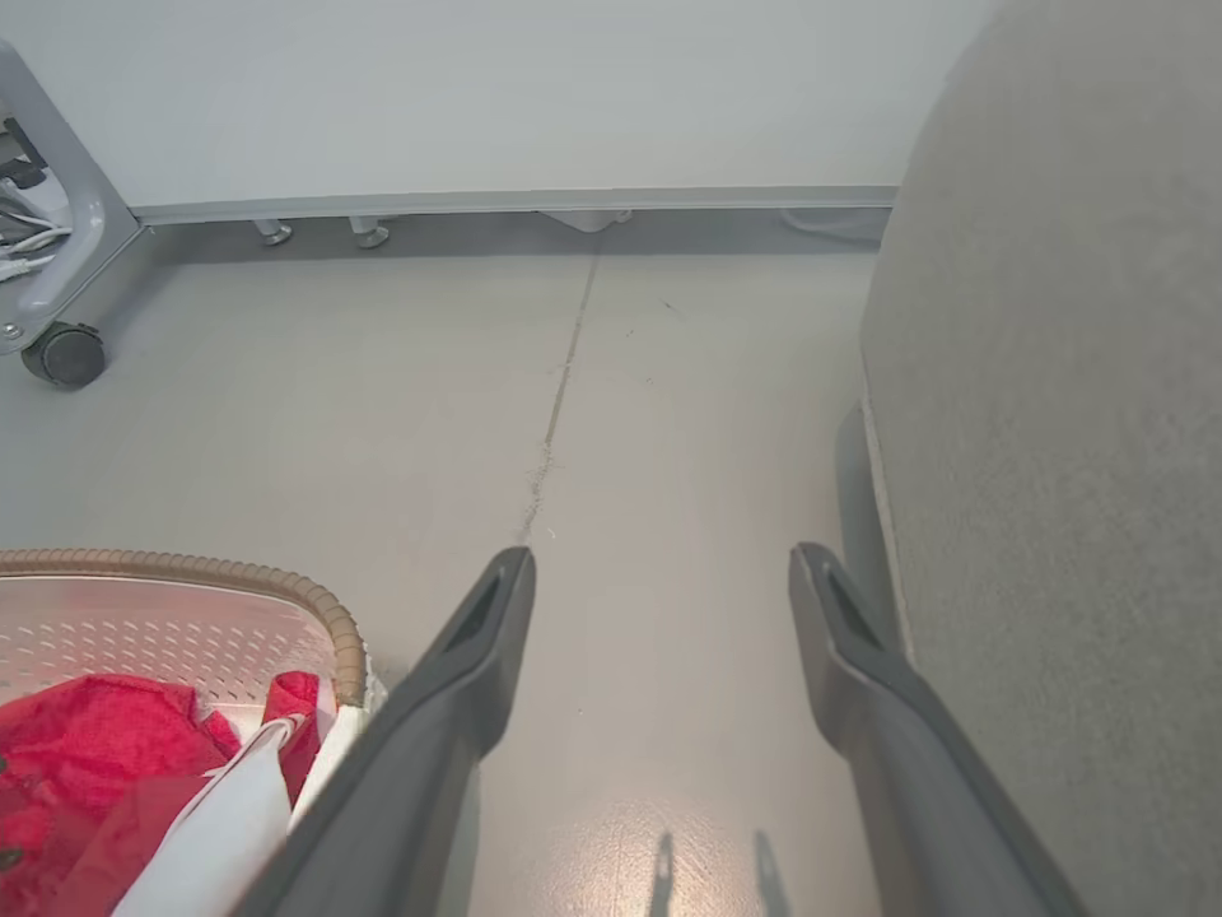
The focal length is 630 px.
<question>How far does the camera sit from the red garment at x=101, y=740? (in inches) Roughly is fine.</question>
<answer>12 inches</answer>
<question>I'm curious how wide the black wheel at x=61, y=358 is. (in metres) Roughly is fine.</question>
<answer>0.06 metres</answer>
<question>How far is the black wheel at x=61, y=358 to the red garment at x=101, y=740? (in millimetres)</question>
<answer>418 millimetres</answer>
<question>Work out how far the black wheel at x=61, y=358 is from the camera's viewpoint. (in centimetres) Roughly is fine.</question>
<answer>55 centimetres</answer>
